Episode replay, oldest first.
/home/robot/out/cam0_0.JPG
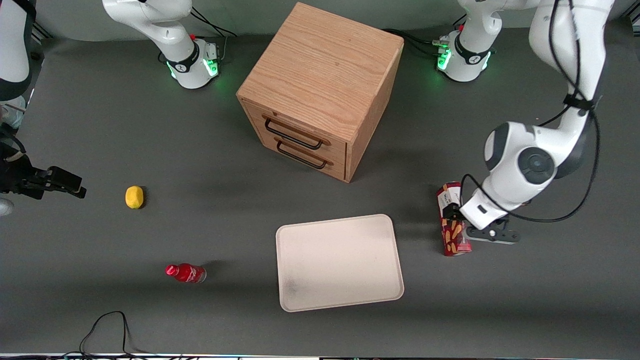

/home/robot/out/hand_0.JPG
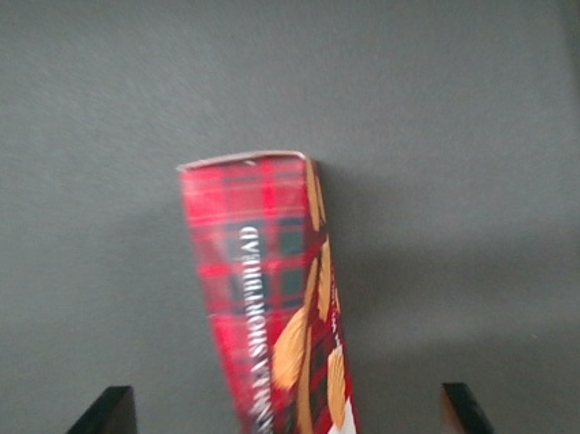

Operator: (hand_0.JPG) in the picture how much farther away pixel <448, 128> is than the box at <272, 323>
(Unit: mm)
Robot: 103
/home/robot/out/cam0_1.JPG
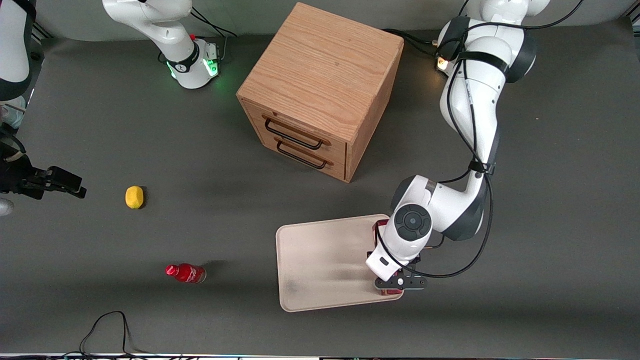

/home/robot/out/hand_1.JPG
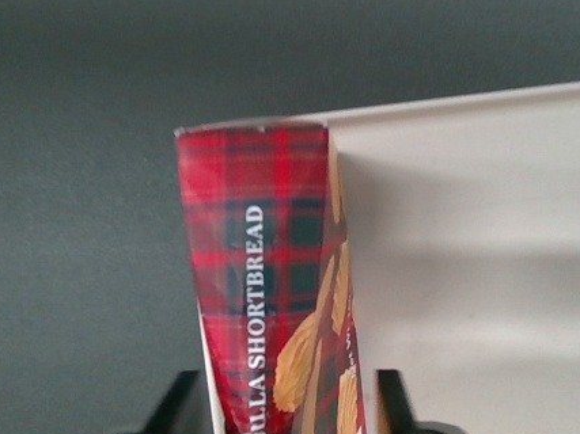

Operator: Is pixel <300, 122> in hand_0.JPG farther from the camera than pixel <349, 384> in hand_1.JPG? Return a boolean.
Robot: true
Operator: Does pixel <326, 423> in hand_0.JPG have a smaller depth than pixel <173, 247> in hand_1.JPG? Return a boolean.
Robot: true
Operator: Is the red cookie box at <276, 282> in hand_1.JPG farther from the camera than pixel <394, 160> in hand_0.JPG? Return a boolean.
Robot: false
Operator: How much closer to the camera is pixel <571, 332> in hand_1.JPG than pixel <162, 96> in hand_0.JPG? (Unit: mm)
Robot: 36
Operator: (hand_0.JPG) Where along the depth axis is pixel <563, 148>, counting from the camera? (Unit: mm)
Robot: 261
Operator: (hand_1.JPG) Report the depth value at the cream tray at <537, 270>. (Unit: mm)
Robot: 235
